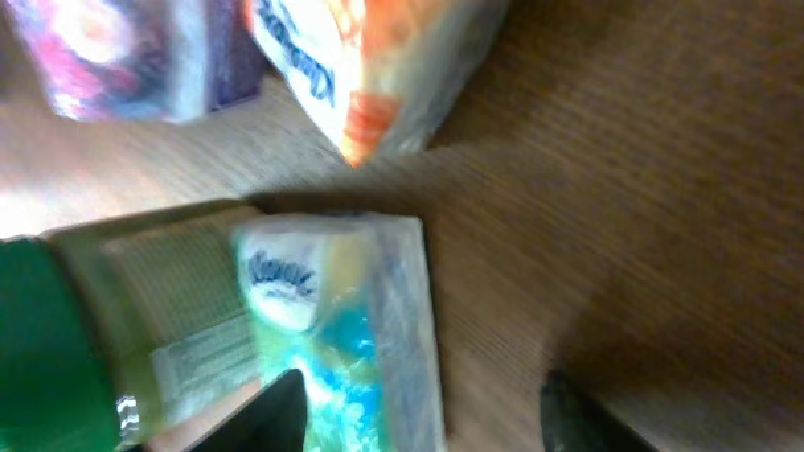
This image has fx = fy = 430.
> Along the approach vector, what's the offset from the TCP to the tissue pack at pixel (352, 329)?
0.9 cm
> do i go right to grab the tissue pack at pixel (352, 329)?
No
